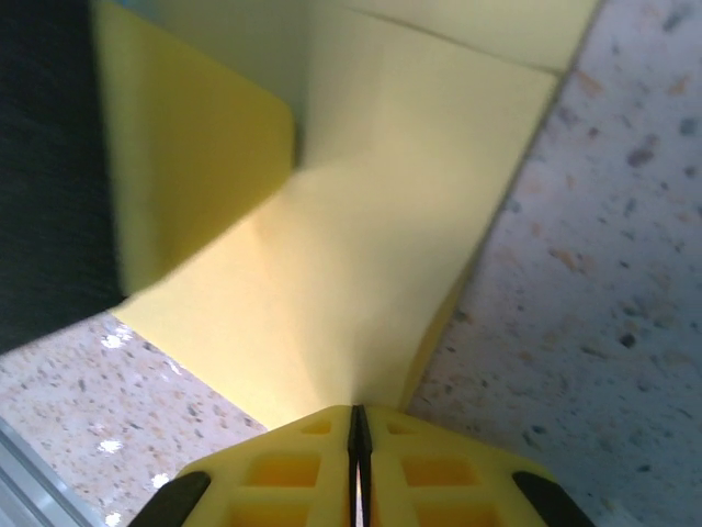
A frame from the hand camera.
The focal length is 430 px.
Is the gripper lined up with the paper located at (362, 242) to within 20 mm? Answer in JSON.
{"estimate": false}
